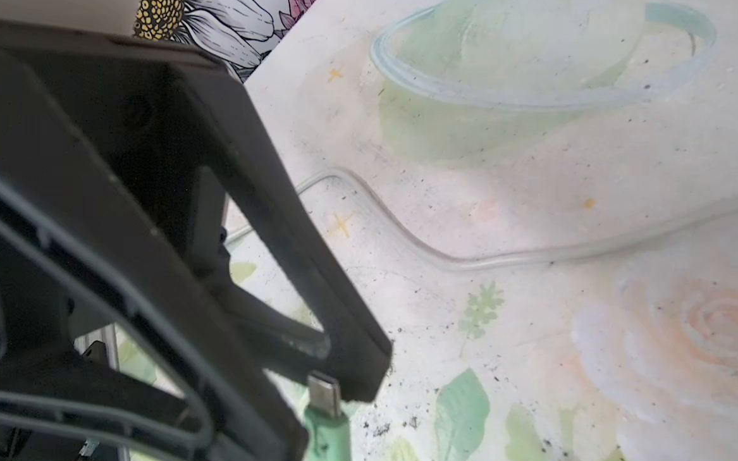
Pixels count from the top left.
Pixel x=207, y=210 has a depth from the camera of 0.115m.
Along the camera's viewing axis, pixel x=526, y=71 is 0.334m out.
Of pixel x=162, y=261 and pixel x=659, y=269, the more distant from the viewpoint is pixel x=659, y=269.
